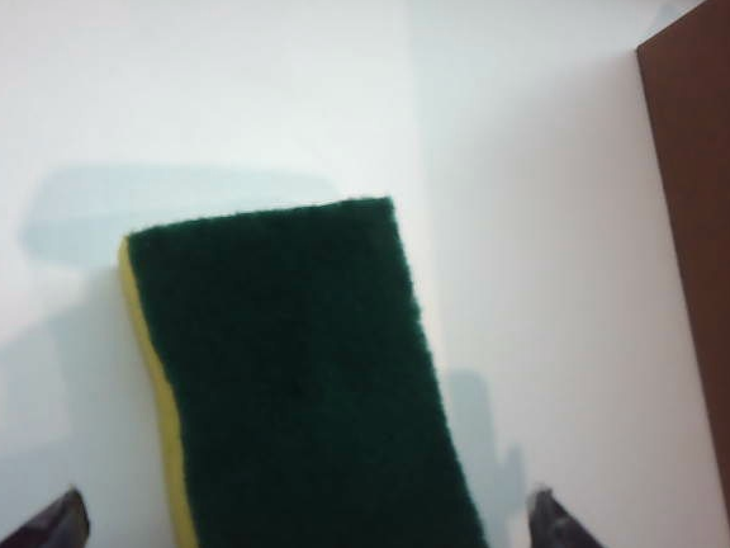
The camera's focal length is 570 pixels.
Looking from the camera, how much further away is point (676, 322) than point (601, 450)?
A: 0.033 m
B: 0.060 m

A

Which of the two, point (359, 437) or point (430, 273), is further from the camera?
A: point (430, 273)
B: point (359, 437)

A

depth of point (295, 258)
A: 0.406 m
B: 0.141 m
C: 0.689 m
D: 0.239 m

B

